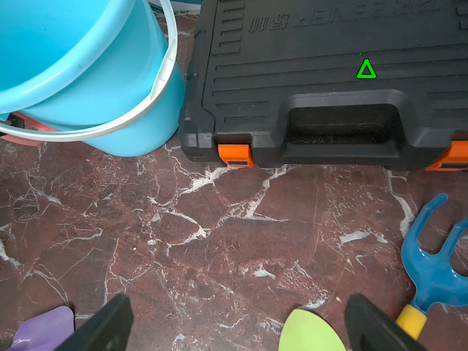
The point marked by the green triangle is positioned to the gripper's right.
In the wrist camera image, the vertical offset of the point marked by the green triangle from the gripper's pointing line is 7.9 centimeters up.
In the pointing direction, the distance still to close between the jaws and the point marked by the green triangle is 19.3 centimeters.
